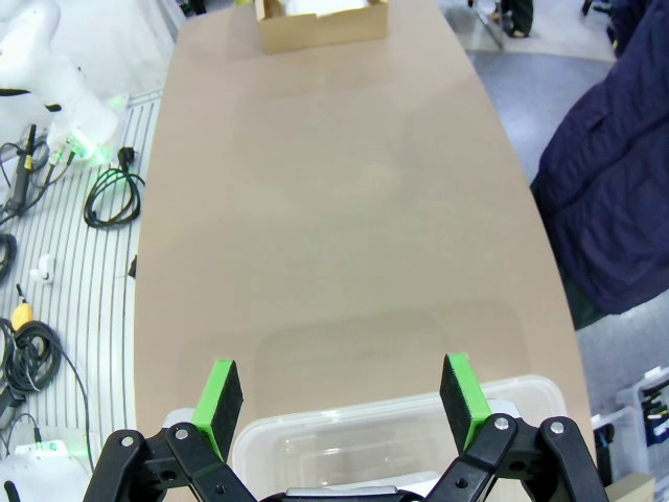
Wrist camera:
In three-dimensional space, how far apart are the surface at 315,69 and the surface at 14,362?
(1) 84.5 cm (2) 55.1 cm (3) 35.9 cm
(1)
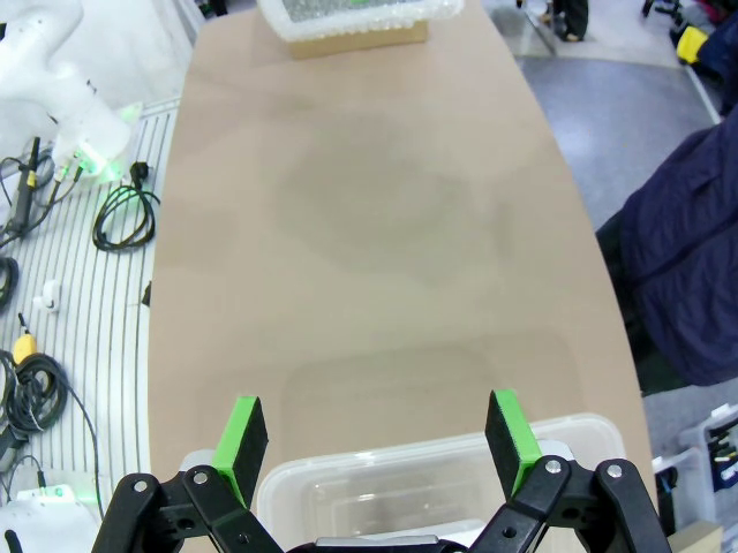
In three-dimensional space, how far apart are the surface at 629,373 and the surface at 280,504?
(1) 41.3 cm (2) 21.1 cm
(1)
